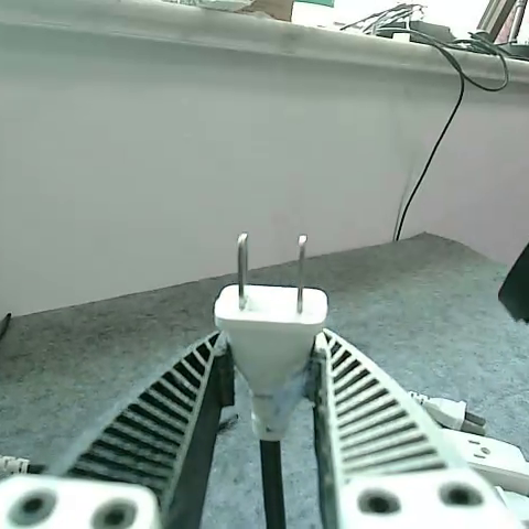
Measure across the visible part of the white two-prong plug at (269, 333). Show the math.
Real size ≈ 2.5 cm
Endpoints: (215, 317), (312, 346)
Size in the image = √((312 − 215)² + (346 − 317)²) = 101 px
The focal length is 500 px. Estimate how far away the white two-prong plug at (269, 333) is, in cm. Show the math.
Depth = focal length × real size ÷ size in the image = 500 × 2.5 ÷ 101 = 12.4 cm
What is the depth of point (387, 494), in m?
0.07
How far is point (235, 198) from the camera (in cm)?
53.4
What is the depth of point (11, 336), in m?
0.42
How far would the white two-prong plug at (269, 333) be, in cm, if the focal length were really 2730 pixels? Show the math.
Depth = focal length × real size ÷ size in the image = 2730 × 2.5 ÷ 101 = 67.6 cm
